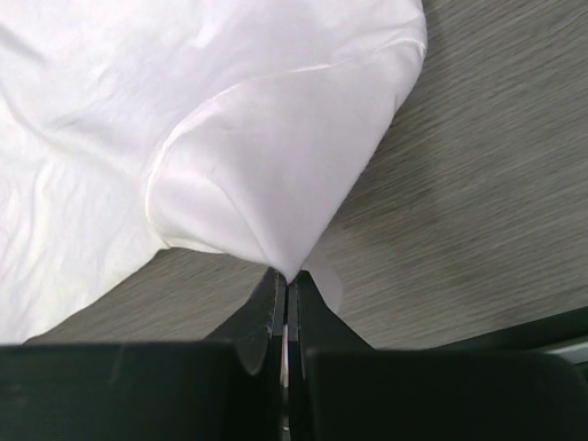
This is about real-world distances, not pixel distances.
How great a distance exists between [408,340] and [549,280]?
0.086 metres

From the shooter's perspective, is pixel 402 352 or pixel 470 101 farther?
pixel 470 101

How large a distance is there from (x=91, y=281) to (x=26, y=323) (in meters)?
0.100

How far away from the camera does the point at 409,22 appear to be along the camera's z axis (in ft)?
0.809

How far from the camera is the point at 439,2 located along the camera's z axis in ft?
0.811

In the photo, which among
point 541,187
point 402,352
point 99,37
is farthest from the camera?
point 99,37

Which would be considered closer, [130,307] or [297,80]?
[297,80]

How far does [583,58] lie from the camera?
0.222m

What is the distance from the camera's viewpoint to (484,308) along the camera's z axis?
0.252 meters

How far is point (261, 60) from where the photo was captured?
0.290 m

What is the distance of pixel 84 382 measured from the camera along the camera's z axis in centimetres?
3.3

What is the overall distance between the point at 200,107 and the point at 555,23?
213 millimetres

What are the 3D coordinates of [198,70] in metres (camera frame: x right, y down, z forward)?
(-0.066, -0.104, 0.314)

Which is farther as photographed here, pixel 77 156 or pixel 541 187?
pixel 77 156

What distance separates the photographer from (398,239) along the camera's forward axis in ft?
0.880

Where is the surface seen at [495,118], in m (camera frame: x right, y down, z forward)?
(0.109, -0.055, 0.241)

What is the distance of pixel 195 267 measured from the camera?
1.085 feet

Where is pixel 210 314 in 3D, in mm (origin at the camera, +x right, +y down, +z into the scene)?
(-62, 69, 330)

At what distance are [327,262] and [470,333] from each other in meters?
0.095

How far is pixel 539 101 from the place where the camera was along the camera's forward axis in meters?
0.232

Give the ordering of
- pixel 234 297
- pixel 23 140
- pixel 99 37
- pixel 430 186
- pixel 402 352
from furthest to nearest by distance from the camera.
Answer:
pixel 23 140 → pixel 99 37 → pixel 234 297 → pixel 430 186 → pixel 402 352

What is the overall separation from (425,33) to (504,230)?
11.7 centimetres
